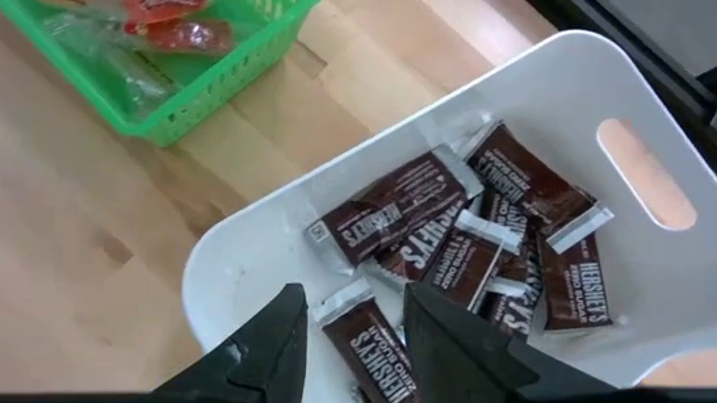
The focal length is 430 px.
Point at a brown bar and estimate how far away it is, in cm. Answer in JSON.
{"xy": [573, 277], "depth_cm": 21.2}
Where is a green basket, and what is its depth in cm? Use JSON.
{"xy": [212, 79], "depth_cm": 17.1}
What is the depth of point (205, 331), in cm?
13.0
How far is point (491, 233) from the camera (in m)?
0.213
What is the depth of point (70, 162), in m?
0.210
